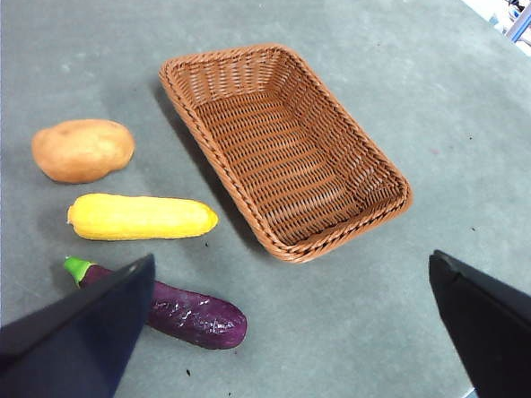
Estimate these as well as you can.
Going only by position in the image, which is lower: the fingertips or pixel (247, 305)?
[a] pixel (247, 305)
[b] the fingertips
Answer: [a]
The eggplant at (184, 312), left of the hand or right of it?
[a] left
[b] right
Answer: [a]
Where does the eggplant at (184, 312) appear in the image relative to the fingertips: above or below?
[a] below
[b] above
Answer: [a]
